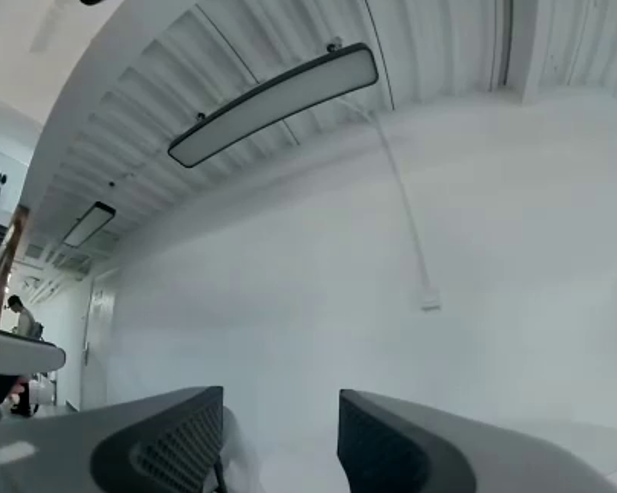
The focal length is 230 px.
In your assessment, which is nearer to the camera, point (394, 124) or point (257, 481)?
point (257, 481)

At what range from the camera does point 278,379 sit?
3.603ft

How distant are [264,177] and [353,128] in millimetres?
728

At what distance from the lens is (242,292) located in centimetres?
140.0

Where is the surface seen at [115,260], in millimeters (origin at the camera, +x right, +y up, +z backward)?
(-2536, -115, -2421)

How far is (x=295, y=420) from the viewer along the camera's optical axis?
977 millimetres

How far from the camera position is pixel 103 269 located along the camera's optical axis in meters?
2.54

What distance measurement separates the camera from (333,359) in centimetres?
104.2

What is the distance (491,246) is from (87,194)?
3.22 meters

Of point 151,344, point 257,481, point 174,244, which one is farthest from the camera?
point 174,244

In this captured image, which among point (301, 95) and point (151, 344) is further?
point (151, 344)

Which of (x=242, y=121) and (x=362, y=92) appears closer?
(x=242, y=121)

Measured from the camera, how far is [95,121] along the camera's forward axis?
113.8cm

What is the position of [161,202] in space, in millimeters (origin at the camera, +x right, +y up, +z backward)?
(-1524, 503, -2122)

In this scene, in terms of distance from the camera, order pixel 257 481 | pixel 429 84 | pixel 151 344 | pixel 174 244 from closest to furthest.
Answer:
pixel 257 481 → pixel 429 84 → pixel 151 344 → pixel 174 244

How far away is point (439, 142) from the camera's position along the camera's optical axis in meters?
1.27

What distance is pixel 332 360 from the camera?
104.2 centimetres

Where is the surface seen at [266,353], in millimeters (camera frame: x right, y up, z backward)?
(-229, -599, -1182)

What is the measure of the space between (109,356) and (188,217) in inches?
72.96

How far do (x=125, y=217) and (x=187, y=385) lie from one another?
2.09 m

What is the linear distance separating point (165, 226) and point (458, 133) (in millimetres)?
2550

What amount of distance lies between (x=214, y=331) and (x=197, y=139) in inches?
46.97

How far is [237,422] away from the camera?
1.07m
